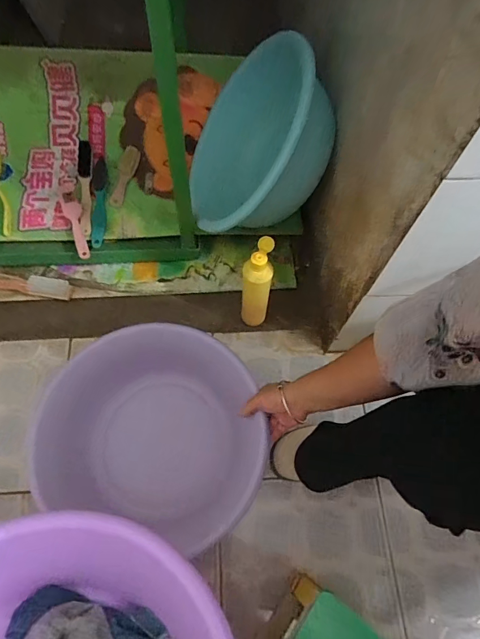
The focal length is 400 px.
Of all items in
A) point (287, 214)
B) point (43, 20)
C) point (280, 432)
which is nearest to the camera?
point (280, 432)

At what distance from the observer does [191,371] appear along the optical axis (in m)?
0.73

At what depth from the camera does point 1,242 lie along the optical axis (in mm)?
851

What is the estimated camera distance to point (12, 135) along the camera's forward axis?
3.064ft

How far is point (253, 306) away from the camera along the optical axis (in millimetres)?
750

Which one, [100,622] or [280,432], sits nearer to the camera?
[100,622]

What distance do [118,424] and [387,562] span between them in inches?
20.56

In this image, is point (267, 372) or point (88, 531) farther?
point (267, 372)

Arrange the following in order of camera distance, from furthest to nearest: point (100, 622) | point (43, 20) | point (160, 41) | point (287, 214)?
point (43, 20)
point (287, 214)
point (160, 41)
point (100, 622)

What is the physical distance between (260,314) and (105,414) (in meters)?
0.34

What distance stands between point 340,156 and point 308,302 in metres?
0.31

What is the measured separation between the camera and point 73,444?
67.9cm

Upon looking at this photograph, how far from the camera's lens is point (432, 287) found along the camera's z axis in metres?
0.47

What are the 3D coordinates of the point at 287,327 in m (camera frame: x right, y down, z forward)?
(0.104, 0.017, 0.870)

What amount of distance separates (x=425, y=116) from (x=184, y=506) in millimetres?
703

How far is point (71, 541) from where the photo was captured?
17.08 inches

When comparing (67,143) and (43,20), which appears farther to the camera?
(43,20)

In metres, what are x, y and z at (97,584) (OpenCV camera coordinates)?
(-0.173, 0.321, 0.485)

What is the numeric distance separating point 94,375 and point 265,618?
48.4cm

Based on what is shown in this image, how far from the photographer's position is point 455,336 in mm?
320

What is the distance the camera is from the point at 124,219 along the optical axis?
0.89m

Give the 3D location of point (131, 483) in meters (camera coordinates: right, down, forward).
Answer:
(-0.193, 0.291, 0.714)

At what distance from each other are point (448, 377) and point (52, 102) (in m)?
1.03
